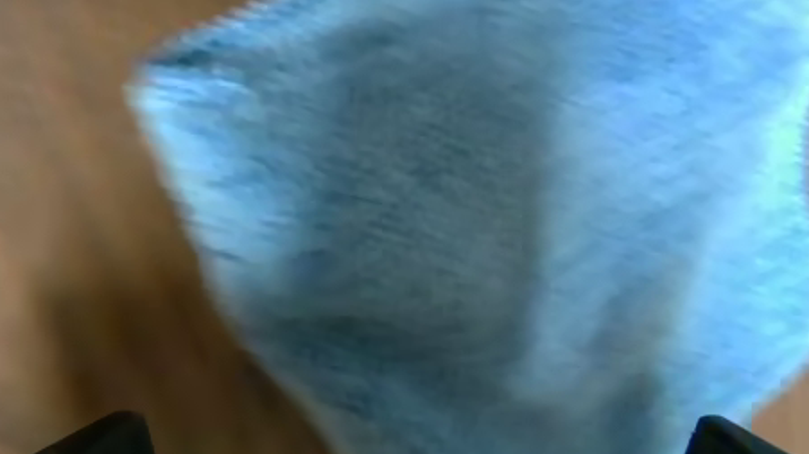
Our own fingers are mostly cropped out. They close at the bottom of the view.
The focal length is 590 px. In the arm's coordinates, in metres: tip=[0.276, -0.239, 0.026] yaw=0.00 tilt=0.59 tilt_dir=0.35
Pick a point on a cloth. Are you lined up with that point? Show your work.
Cloth: at (481, 139)
Spot straight below the gripper: (313, 354)
Error right in the image ≈ 0.028 m
Error up in the image ≈ 0.046 m
Image right, in the arm's axes = (cos(yaw), sin(yaw)) = (cos(0.00), sin(0.00)) = (1.000, 0.000)
Image up, in the arm's axes = (-sin(yaw), cos(yaw)) = (0.000, 1.000)
Move = error right * image right + error up * image up = 0.028 * (1.000, 0.000) + 0.046 * (0.000, 1.000) = (0.028, 0.046) m
Target = tip + move = (0.276, -0.239) + (0.028, 0.046) = (0.304, -0.193) m
Length of the move = sqrt(0.028^2 + 0.046^2) = 0.054 m
Lined up (within 0.02 m)? 0.054 >= 0.02, so no
